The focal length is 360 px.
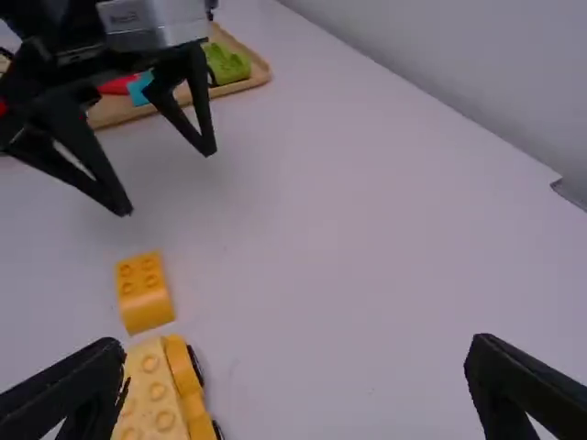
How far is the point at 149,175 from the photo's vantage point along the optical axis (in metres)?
0.360

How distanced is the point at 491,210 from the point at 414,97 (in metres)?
0.215

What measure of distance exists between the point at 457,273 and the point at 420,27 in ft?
1.235

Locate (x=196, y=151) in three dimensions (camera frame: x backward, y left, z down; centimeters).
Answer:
(-38.8, 10.6, -7.8)

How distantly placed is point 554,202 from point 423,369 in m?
0.236

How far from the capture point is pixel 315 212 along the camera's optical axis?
33.0 centimetres

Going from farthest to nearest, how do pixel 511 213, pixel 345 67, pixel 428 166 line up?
pixel 345 67 → pixel 428 166 → pixel 511 213

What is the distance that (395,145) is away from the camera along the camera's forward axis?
0.404m

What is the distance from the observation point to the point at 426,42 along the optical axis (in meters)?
0.493

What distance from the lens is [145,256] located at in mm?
268

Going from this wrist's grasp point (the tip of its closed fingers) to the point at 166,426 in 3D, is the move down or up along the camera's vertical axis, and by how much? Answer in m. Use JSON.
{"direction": "down", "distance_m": 0.063}

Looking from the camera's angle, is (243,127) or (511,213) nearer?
(511,213)

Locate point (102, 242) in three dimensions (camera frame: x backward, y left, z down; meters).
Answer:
(-0.300, 0.162, 0.015)

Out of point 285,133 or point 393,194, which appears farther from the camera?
point 285,133

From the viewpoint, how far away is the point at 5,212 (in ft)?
1.056

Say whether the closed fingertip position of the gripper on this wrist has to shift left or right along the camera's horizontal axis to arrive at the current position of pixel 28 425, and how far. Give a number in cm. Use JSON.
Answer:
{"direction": "left", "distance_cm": 4.7}

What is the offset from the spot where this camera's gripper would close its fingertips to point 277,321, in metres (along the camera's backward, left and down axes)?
(-0.160, 0.013, 0.034)

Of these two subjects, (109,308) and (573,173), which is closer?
(109,308)

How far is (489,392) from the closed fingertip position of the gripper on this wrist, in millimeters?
47

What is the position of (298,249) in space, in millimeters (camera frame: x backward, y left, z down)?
(-300, -3, 21)

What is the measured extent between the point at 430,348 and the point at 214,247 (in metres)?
0.181

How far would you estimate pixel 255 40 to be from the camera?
0.599m

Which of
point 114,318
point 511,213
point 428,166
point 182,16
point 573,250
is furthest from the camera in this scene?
point 428,166

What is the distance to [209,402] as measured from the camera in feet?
0.714

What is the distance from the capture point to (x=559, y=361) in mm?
239

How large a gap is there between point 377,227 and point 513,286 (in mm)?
115

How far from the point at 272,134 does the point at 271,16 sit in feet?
1.322
